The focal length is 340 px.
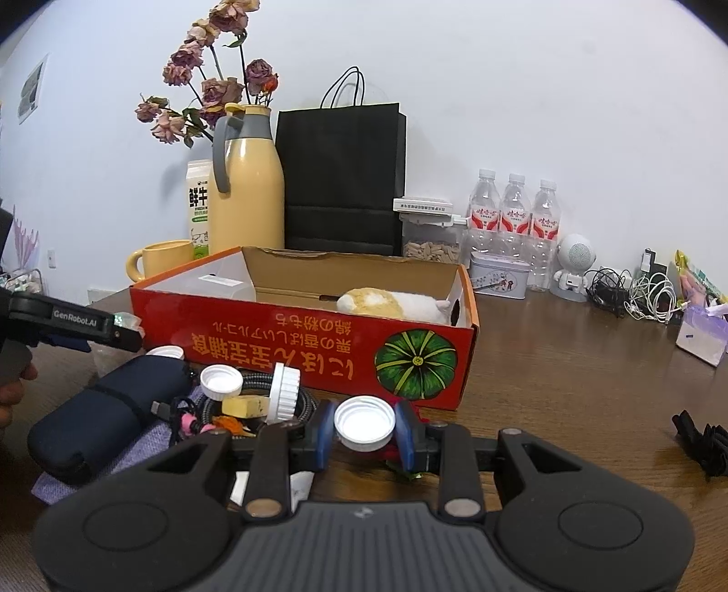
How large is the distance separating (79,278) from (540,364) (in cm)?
157.9

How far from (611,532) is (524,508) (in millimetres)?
19

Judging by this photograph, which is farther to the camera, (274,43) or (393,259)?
(274,43)

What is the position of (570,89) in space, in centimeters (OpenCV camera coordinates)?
(43.2, -50.1, 47.7)

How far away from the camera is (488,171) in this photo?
0.574 meters

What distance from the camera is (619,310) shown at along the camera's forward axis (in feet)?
1.709

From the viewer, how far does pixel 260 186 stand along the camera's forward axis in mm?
493

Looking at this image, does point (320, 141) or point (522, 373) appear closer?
point (522, 373)

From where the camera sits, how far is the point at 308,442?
0.096 m

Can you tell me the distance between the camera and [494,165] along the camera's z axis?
0.594m

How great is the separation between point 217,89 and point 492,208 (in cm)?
56.9

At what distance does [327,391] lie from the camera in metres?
0.268

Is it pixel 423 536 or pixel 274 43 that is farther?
pixel 274 43

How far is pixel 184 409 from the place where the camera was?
18.3 centimetres

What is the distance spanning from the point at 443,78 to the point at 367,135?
0.237 m

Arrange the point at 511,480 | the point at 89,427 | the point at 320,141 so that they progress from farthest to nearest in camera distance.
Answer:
the point at 320,141 → the point at 89,427 → the point at 511,480

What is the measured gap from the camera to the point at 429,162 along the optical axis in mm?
628

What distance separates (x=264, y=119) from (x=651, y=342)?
29.28 inches

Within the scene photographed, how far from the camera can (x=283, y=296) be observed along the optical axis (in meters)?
0.486

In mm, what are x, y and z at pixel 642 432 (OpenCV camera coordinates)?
(243, 91, 211)

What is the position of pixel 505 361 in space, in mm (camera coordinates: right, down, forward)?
(148, 34, 333)

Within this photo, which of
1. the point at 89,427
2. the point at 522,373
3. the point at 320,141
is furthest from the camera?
the point at 320,141

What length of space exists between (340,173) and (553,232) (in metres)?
0.419
